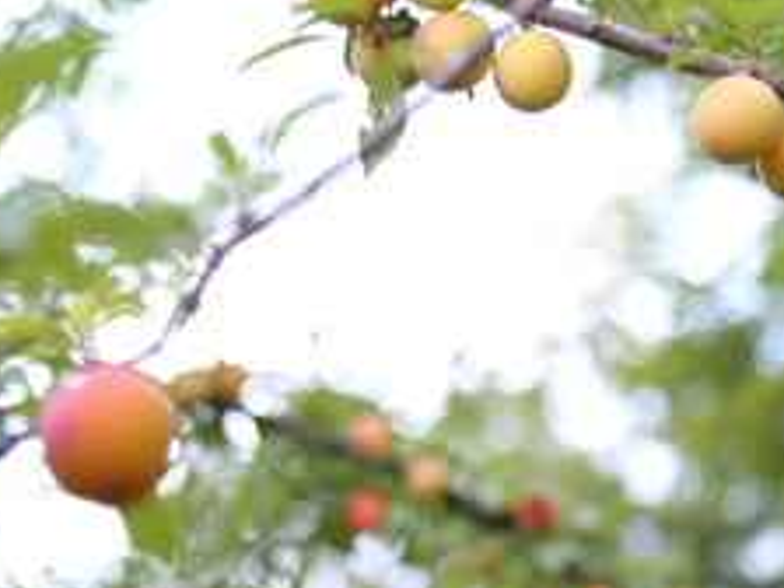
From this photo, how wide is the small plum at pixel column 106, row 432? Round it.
about 0.03 metres
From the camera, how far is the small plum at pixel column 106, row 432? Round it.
about 0.53 metres
